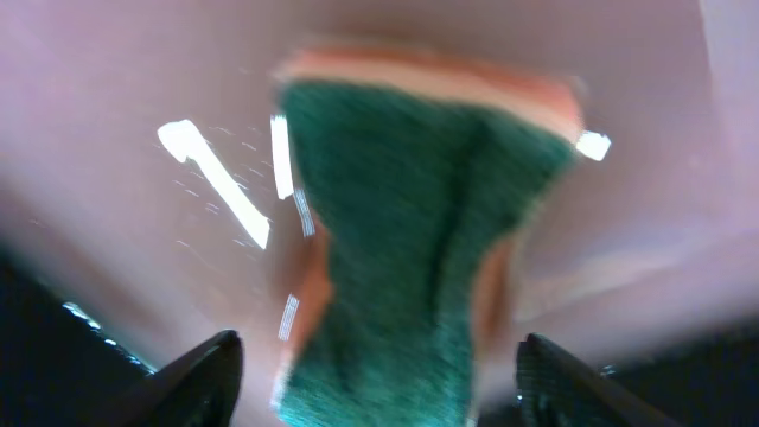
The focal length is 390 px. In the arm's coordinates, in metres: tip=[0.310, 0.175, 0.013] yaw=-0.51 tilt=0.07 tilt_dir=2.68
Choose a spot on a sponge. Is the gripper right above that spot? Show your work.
Sponge: pixel (433, 135)
Going straight down, the gripper lands at: (377, 351)
Offset right in the image: about 0.010 m
Offset up in the image: about 0.056 m
Image right, in the arm's axes = (cos(yaw), sin(yaw)) = (cos(-0.51), sin(-0.51)) = (0.873, -0.488)
Image up, in the arm's axes = (-sin(yaw), cos(yaw)) = (0.488, 0.873)
Move = offset right * image right + offset up * image up = 0.010 * (0.873, -0.488) + 0.056 * (0.488, 0.873) = (0.036, 0.044) m
New position = tip + move = (0.310, 0.175) + (0.036, 0.044) = (0.346, 0.219) m
Distance to move = sqrt(0.036^2 + 0.044^2) = 0.057 m
Lined up (within 0.02 m)? 0.057 >= 0.02, so no
